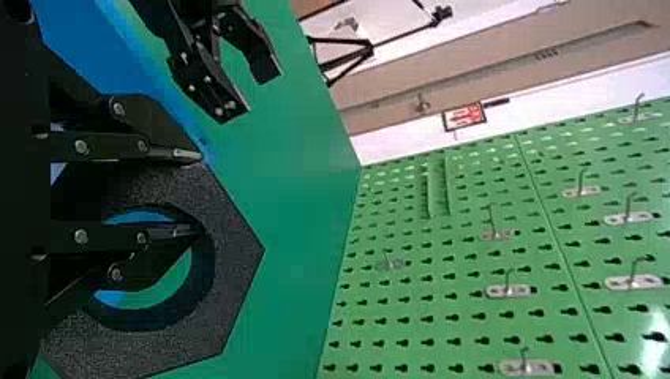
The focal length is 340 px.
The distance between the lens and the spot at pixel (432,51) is 220.1 cm.
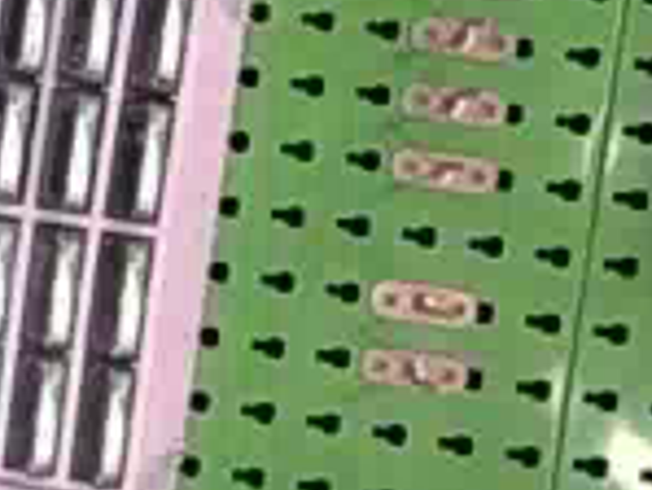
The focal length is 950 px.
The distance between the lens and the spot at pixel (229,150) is 71.0 cm.
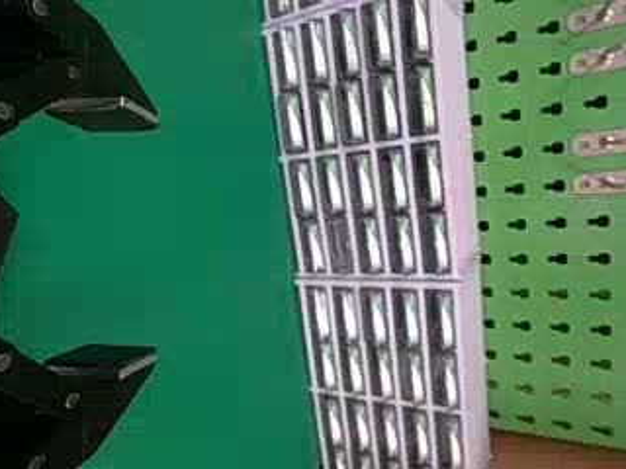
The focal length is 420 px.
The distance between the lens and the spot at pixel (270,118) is 55.4 cm.
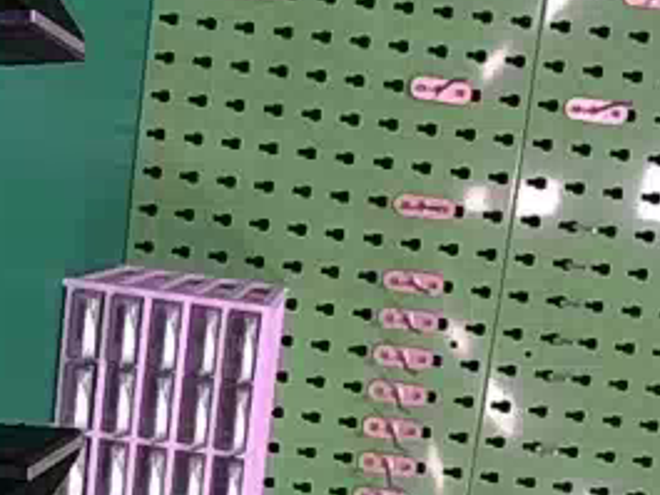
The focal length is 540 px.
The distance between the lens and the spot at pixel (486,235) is 69.3 cm.
